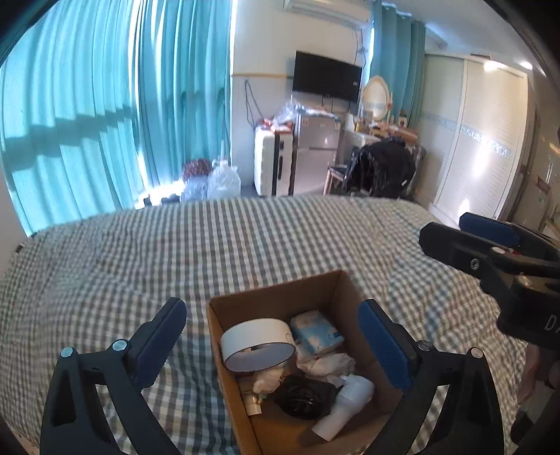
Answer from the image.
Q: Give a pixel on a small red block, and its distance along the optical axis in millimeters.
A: no small red block visible
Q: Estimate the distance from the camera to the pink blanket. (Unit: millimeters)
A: not found
Q: How far is the spot at (x=239, y=168) from me, looking through this camera in millimeters?
A: 2103
Q: Judge whether the cardboard box lies more than 210 mm away from the camera.
A: yep
Q: From where this photo was taken, how far away is the checked bedspread seen at (x=175, y=245) in millimeters?
A: 436
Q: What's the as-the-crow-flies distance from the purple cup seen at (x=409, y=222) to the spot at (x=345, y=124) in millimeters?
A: not visible
